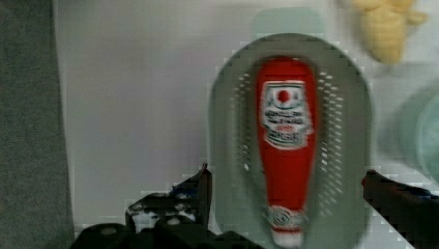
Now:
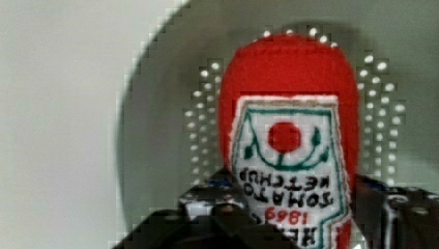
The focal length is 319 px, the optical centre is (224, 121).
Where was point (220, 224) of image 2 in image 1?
on the gripper
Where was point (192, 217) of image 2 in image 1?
on the gripper
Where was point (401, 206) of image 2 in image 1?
on the gripper
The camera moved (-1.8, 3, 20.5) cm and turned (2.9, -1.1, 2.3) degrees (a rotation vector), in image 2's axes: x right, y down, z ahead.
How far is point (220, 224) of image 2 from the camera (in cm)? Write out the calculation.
Same point in image 1: it moves with the camera, so can't triangulate
Estimated depth: about 10.1 cm
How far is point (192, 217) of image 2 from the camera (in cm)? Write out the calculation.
Same point in image 1: it moves with the camera, so can't triangulate
Estimated depth: about 11.4 cm
